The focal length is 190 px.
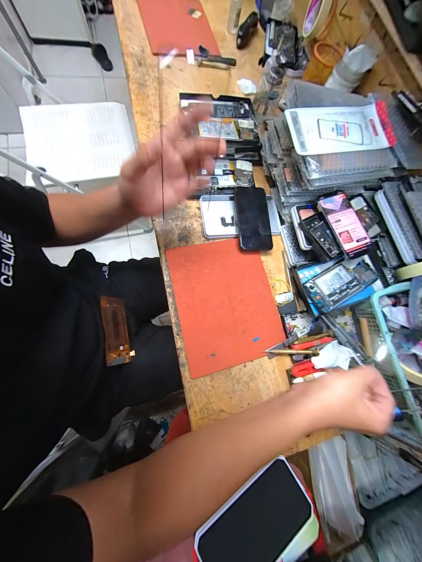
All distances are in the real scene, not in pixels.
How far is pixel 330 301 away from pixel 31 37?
2063 mm

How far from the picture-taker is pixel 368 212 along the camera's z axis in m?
0.402

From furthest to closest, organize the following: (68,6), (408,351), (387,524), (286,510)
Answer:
(68,6), (387,524), (408,351), (286,510)

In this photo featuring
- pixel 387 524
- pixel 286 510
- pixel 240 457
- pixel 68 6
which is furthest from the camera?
pixel 68 6

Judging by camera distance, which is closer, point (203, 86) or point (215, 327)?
point (215, 327)

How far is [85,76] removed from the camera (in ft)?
3.827

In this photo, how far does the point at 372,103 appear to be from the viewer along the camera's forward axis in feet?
1.183

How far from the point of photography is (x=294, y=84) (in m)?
0.359

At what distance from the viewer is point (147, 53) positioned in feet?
1.619

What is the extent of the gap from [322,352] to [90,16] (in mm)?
2261

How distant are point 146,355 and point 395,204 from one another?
2.058ft

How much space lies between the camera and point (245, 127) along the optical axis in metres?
0.447

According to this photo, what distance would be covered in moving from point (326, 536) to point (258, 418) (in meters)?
0.360

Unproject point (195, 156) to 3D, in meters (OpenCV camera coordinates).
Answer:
(-0.021, -0.169, 0.253)

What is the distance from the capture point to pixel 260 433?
0.777ft

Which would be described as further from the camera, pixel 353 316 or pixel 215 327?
pixel 353 316

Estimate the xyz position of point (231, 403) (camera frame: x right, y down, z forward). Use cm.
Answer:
(3.8, 22.5, 34.4)

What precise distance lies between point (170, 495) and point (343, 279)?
437 millimetres

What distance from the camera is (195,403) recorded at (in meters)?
0.335

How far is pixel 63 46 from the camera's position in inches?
44.52

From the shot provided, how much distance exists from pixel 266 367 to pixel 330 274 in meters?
0.230

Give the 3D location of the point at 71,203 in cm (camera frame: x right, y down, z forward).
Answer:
(-24.3, -13.4, 32.6)

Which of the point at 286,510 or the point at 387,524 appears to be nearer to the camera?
the point at 286,510
